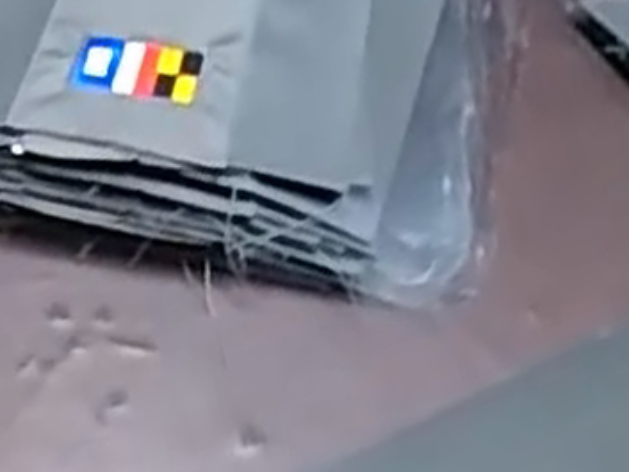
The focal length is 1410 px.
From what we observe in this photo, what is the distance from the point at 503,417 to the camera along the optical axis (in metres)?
0.489

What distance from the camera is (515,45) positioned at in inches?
24.96

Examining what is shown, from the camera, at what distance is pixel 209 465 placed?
0.462 metres

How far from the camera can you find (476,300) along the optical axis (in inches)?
20.81

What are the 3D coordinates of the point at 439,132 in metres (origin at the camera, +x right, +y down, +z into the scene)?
(0.049, -0.041, 0.569)

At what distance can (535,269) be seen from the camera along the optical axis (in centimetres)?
54.6

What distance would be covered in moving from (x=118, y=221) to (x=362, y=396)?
0.109 m

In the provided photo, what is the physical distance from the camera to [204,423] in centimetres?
47.1

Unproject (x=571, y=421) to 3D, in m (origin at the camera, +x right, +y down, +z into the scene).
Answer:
(0.086, 0.063, 0.492)

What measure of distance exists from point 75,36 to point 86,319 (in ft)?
0.400

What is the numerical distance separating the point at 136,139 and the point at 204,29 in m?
0.065

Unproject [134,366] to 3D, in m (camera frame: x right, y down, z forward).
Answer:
(-0.063, 0.046, 0.489)

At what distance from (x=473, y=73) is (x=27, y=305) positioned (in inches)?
8.71

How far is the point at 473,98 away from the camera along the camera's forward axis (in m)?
0.594

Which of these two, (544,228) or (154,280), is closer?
(154,280)

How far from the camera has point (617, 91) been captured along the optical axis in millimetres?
617

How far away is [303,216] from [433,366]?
0.071 m

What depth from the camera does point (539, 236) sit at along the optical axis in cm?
55.7

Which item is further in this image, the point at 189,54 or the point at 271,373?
the point at 189,54

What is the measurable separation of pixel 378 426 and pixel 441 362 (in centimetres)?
3.7
